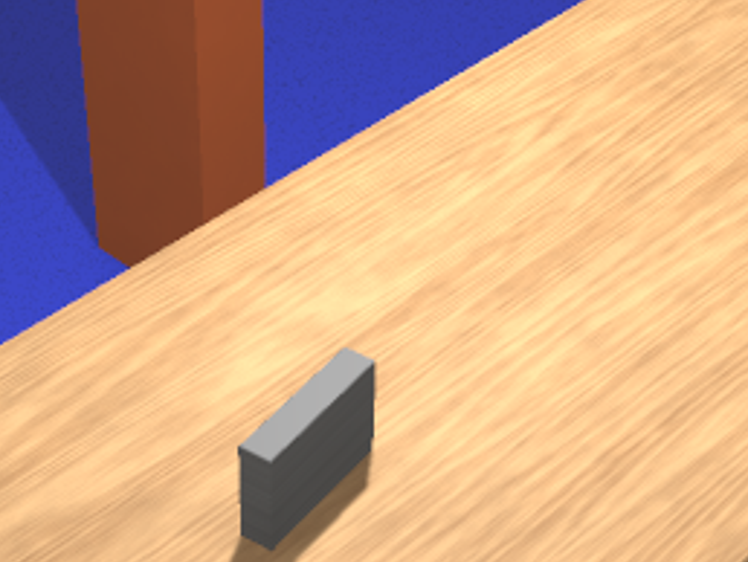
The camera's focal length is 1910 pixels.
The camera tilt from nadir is 51°.
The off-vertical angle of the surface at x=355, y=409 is 0°.
